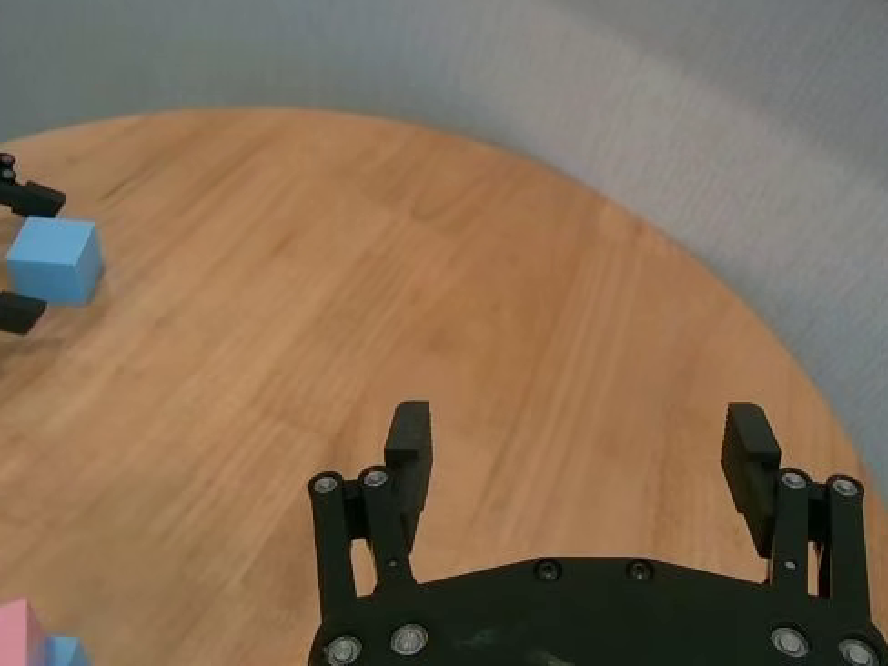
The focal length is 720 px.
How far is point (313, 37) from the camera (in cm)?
62.3
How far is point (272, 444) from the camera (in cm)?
33.0
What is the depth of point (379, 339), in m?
0.391
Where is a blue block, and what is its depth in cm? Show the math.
Location: (55, 255)
Opposite edges: (50, 302), (58, 219)
Size in pixels = √((58 - 50)² + (302 - 219)²) = 83 px
True size ≈ 4.1 cm
Distance from the camera = focal length × true size / size in pixels = 720 × 4.1 / 83 = 35.6 cm
